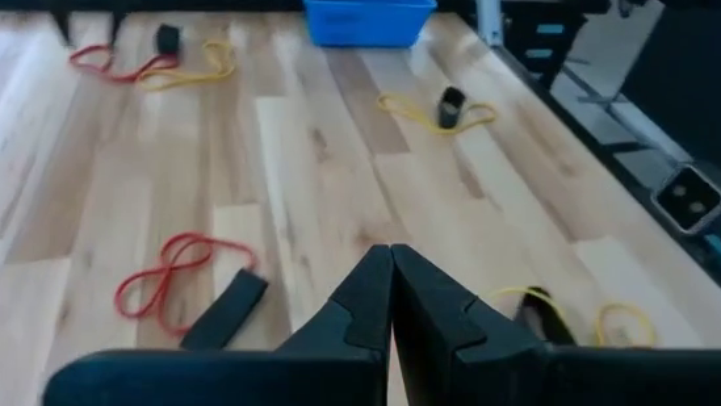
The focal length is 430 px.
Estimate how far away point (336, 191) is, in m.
0.344
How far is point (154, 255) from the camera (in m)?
0.282
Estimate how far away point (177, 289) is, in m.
0.266
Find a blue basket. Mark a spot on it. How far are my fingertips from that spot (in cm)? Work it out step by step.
Where the fingertips would meet: at (394, 266), depth ~ 11.0 cm
Blue basket: at (368, 5), depth ~ 47.7 cm
Ahead = object depth - fingertip depth = 47.7 - 11.0 = 36.7 cm
Right of the fingertips ~ 0.5 cm
Down from the fingertips ~ -22.8 cm
Distance = sqrt(ahead**2 + right**2 + down**2) = sqrt(36.7**2 + 0.5**2 + (-22.8)**2) = 43.2 cm
